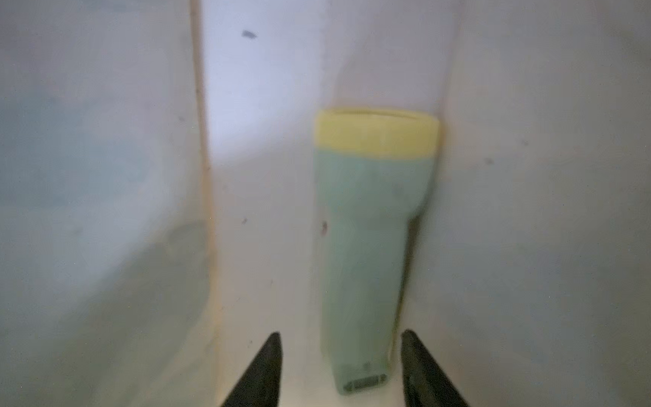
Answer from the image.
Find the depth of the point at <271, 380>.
Roughly 8.4 centimetres
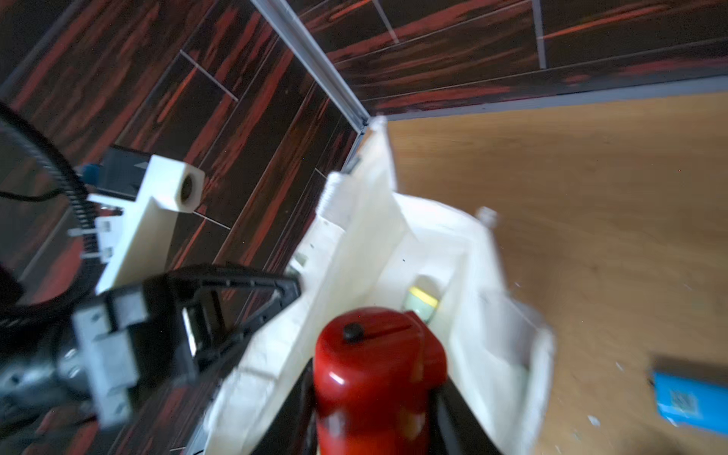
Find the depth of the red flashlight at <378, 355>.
Roughly 7.2 centimetres
